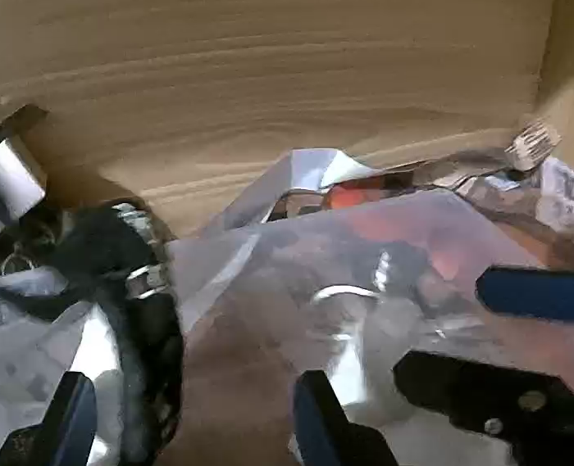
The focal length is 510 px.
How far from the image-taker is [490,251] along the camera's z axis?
0.233 meters

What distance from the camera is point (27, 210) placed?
23.2 cm

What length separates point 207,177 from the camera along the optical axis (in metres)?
0.333

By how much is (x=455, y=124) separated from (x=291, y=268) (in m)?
0.211

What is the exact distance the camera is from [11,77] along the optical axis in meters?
0.239

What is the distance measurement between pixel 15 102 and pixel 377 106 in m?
0.248

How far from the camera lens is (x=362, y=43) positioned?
0.329 m

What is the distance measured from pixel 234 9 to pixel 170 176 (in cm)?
11.5

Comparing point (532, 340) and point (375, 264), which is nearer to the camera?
point (532, 340)

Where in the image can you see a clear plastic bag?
(262, 318)

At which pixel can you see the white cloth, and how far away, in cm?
(361, 376), 24.3 cm

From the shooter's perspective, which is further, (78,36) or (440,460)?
(78,36)

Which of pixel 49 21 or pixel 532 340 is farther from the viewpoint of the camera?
pixel 532 340

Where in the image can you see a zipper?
[143,351]

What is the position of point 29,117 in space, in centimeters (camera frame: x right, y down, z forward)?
(-13.7, -6.5, 24.2)

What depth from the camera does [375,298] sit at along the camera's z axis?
0.291 m

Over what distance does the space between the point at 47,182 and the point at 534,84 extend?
1.387 ft

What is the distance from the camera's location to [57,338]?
0.715 ft

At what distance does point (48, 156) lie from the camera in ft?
0.900

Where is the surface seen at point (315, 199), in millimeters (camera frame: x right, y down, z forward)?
(21, -25, 372)
